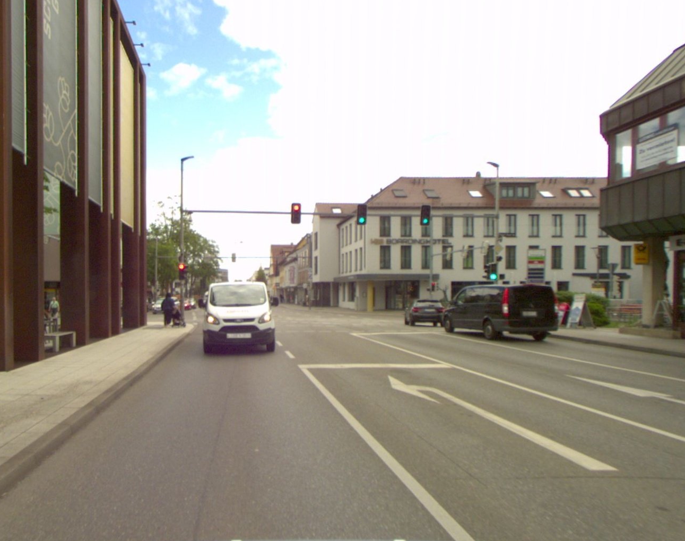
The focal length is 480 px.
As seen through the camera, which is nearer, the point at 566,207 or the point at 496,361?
the point at 496,361

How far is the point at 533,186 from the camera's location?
5562 centimetres

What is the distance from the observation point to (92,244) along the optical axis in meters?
15.5

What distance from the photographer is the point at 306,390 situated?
8.46 metres

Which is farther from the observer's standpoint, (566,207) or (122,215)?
(566,207)

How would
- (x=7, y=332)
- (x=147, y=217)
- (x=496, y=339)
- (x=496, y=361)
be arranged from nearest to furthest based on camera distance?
(x=7, y=332) → (x=496, y=361) → (x=496, y=339) → (x=147, y=217)

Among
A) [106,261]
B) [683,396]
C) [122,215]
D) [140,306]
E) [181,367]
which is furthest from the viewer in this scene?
[140,306]

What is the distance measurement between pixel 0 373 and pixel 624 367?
536 inches

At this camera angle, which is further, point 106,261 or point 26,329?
point 106,261

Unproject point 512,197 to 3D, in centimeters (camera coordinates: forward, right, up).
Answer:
(5528, 1638, 732)

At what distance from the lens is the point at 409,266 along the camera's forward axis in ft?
171

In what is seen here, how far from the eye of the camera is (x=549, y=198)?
56466mm

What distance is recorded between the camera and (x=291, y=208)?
79.4 feet

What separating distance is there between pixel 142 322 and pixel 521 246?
4177 cm

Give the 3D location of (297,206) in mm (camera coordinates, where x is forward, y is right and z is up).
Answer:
(24319, -2484, 3141)

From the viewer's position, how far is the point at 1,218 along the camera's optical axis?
26.0ft

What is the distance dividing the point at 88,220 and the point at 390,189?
43443 millimetres

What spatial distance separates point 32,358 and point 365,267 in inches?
1688

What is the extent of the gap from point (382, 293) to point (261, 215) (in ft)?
103

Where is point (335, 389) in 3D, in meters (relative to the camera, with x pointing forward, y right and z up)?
(8.61, -0.22, -2.11)

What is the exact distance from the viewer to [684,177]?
1595 cm

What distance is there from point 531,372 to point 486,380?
1581 mm

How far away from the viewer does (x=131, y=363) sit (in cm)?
1041
